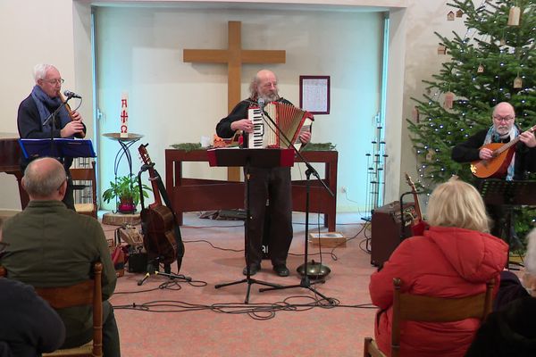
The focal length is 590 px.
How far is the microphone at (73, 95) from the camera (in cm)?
413.3
